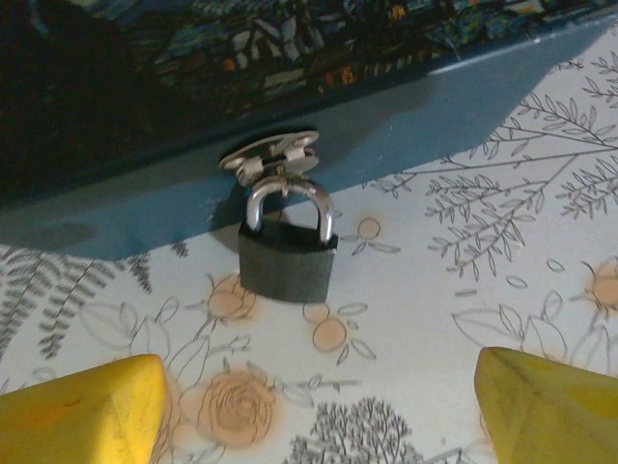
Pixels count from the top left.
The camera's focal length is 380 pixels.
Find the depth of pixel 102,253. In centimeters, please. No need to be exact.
Looks like 13 centimeters.
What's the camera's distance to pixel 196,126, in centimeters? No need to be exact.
It's 7 centimeters away.
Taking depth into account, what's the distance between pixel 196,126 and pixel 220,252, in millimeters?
Around 78 millimeters.
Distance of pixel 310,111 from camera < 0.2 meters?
Yep.
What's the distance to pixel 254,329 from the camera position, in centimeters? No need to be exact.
Looks like 14 centimeters.
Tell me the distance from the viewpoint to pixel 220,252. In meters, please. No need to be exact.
About 0.15 meters.
